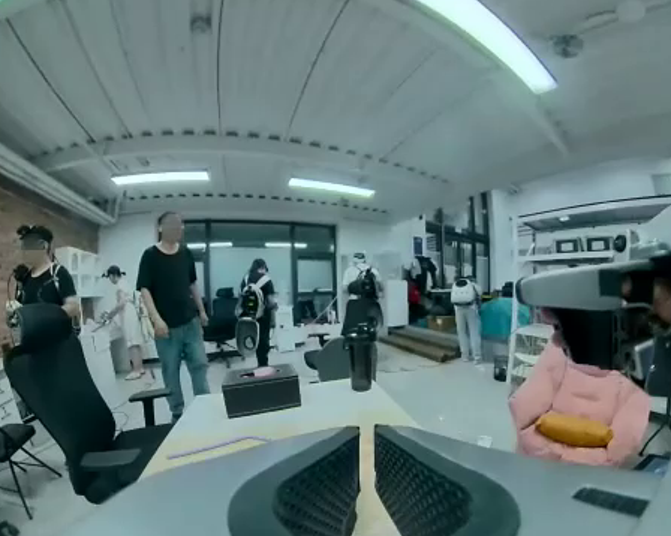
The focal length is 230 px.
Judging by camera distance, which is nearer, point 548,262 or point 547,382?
point 547,382

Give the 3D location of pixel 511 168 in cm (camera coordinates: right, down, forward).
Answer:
(245.8, -158.0, 266.8)

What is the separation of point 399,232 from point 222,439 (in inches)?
219.71

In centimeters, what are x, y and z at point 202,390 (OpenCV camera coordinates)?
(-123.2, 103.1, 173.4)

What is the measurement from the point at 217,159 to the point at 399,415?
3602 mm

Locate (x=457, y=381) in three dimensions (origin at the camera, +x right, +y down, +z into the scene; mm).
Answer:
(1473, 1348, 2255)

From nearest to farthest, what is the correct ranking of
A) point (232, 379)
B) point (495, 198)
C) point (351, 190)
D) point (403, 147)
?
point (232, 379)
point (403, 147)
point (351, 190)
point (495, 198)

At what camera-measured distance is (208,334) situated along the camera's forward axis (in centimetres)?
337.4

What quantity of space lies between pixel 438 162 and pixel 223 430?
3.657 m

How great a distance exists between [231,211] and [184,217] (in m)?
0.873

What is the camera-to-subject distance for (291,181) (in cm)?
301.1

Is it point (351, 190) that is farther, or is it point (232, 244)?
point (232, 244)

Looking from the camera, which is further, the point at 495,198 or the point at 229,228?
the point at 495,198

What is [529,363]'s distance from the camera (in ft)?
4.657

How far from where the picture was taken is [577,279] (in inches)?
4.21

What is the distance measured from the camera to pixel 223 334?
3.483 metres

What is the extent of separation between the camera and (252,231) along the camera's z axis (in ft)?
15.278

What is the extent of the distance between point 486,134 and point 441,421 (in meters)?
3.157

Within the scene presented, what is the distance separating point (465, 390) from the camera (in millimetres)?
2006

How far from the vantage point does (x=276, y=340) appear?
4.087m

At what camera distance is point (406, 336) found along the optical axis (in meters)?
4.258

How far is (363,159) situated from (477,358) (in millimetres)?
3261

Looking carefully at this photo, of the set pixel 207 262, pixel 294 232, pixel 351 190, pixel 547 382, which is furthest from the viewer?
pixel 294 232
